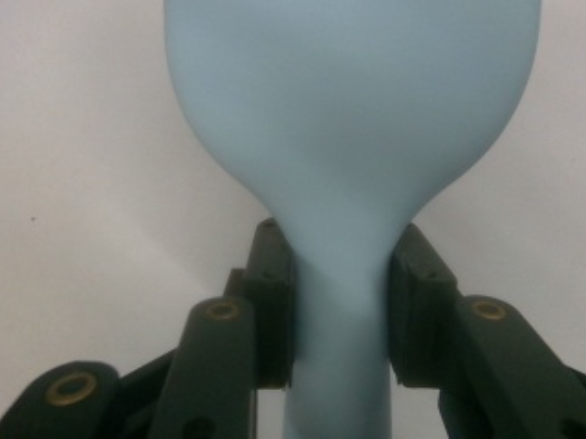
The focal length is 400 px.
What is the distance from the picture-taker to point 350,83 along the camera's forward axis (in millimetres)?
66

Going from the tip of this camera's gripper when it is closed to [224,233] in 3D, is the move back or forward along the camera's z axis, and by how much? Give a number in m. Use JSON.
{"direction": "forward", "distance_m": 0.065}

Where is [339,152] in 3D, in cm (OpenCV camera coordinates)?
(0.8, -1.2, 7.0)

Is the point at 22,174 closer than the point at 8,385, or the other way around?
the point at 8,385

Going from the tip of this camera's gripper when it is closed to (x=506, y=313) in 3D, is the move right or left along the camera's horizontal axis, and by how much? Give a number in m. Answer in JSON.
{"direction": "right", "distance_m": 0.027}

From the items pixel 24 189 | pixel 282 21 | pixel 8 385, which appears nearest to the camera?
pixel 282 21

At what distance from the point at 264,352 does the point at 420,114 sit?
51mm

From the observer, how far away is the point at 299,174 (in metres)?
0.07

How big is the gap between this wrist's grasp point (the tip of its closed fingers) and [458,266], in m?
0.09

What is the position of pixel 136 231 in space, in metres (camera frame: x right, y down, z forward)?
(-0.070, 0.005, 0.178)

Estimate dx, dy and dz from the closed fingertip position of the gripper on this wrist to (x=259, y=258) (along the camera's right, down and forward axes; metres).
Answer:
(-0.017, 0.001, -0.033)

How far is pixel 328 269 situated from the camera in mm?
77

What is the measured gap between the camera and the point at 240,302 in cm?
7.0

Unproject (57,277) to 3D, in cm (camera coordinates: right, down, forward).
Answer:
(-10.3, 2.5, 17.4)

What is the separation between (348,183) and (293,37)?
0.086ft

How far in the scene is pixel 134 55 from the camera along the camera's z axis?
20.1cm

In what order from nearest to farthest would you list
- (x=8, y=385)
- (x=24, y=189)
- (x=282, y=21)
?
(x=282, y=21) → (x=8, y=385) → (x=24, y=189)

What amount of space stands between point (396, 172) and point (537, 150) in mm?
147

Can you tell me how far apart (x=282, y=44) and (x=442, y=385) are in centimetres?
6.6

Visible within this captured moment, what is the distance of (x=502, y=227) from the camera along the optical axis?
0.17m

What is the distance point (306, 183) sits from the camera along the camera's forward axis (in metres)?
0.07

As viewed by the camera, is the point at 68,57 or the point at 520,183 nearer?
the point at 520,183

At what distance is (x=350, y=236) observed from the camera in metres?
0.07

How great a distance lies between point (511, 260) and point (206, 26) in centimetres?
16.0

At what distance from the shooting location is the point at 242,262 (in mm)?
173

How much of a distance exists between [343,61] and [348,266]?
0.04m

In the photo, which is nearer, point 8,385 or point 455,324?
point 455,324
